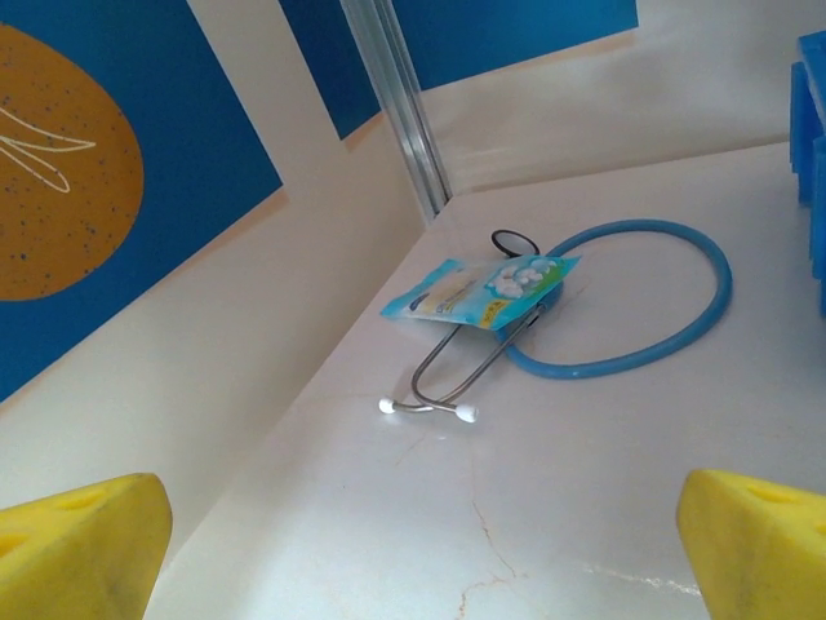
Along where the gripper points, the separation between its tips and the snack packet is 10 inches.
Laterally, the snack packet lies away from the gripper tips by 2 inches to the right.
